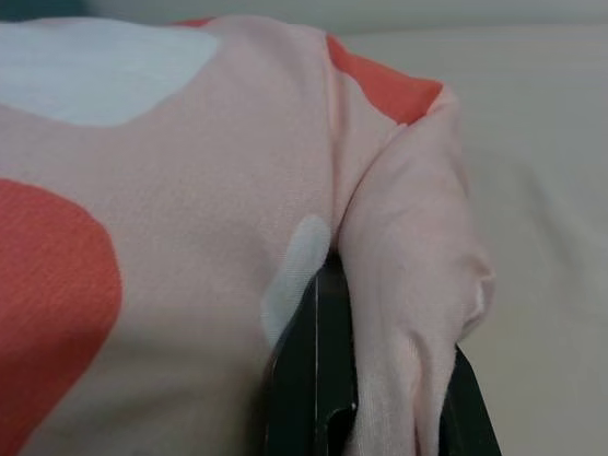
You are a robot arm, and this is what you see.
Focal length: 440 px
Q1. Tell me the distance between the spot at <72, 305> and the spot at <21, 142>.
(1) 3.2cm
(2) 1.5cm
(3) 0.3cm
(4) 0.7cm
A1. 1

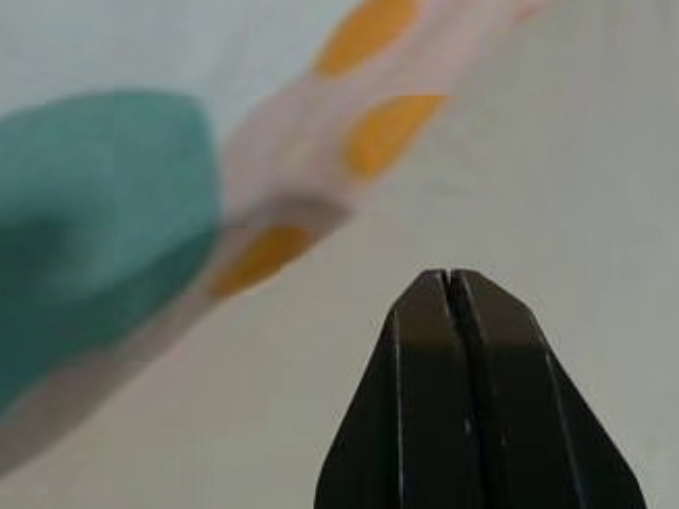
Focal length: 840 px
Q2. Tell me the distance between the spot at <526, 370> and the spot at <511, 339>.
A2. 0.5cm

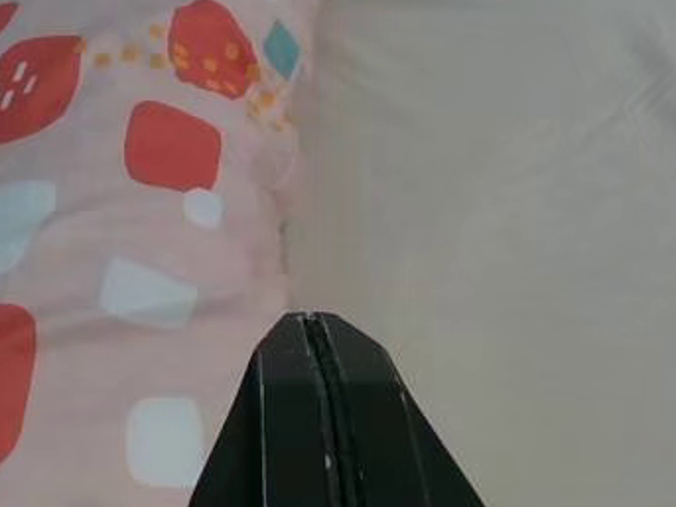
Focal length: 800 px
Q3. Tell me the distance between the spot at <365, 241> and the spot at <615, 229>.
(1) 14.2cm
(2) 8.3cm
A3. 1

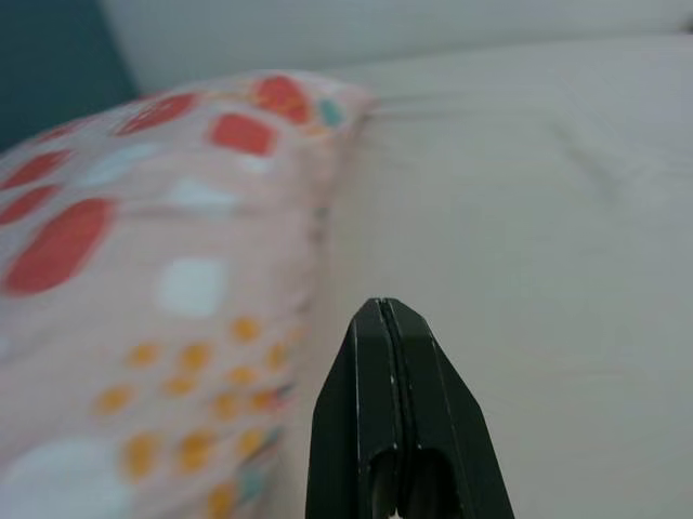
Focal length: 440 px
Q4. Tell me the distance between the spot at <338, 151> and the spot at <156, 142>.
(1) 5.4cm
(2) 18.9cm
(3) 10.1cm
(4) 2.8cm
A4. 2

